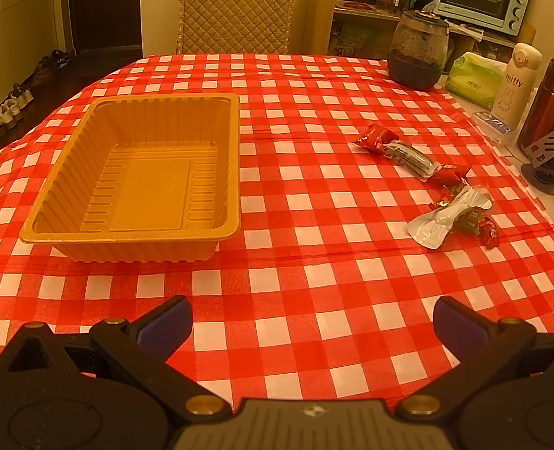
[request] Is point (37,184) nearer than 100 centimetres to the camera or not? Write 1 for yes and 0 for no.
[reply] 1
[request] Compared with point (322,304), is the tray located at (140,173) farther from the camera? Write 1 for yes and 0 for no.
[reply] 1
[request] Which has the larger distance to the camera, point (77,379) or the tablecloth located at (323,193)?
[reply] tablecloth located at (323,193)
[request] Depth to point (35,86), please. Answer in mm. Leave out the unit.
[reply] 2258
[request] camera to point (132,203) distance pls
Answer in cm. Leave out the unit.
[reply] 41.7
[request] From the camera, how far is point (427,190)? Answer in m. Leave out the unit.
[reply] 0.473
